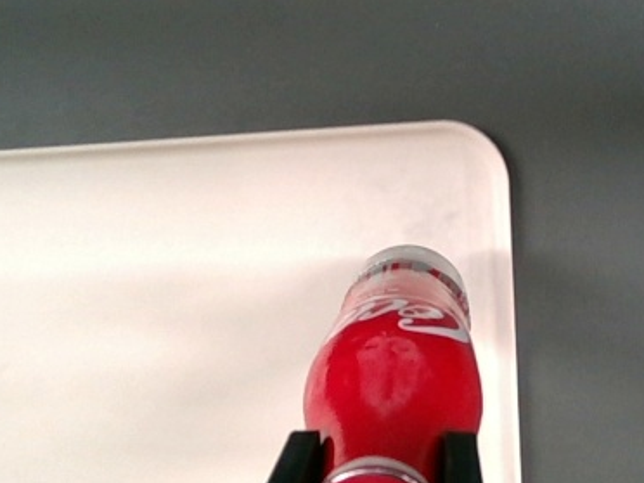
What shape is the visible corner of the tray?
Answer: Smoothly rounded
Is the tray at pixel (113, 345) nearer the camera than the bottle at pixel (388, 376) is? True or false?
Answer: false
Give an estimate of the distance between the bottle at pixel (388, 376) and the tray at pixel (113, 345). I need it in cm. Digits only.
Answer: 28.8
Is pixel (329, 456) set back farther from the camera than pixel (411, 134)? True or false?
Answer: false
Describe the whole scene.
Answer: A red drink container with white script lettering is between two dark gripper fingers at the bottom of the view. Behind it is a pale tray that runs off the left and bottom of the photo. The tray rests on a plain dark grey surface.
Looking at this photo, what's the depth of pixel (250, 122), in cm? Digits only.
Answer: 37.6
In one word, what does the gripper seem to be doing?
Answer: Grasping
